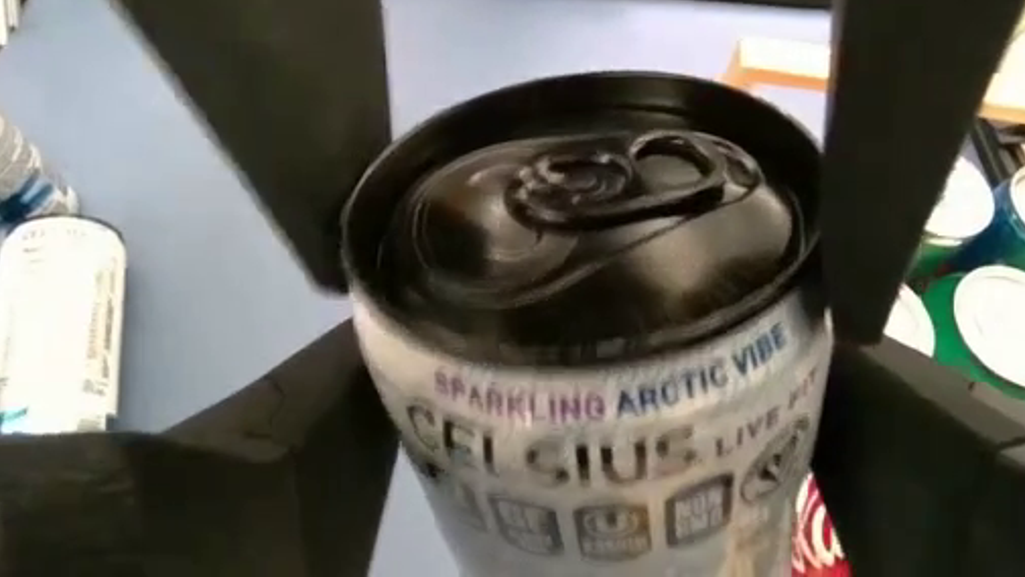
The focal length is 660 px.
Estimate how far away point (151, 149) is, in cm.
43.6
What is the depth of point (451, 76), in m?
0.491
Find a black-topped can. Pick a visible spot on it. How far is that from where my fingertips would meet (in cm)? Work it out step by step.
Where the fingertips would meet: pixel (602, 327), depth ≈ 10.9 cm
Black-topped can: pixel (593, 326), depth ≈ 6.5 cm
Ahead = object depth − fingertip depth = 6.5 − 10.9 = -4.4 cm
Right of the fingertips ≈ -0.5 cm
Down from the fingertips ≈ -0.8 cm
Total distance = √(ahead² + right² + down²) = √((-4.4)² + (-0.5)² + (-0.8)²) = 4.5 cm
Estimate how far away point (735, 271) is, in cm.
6.7
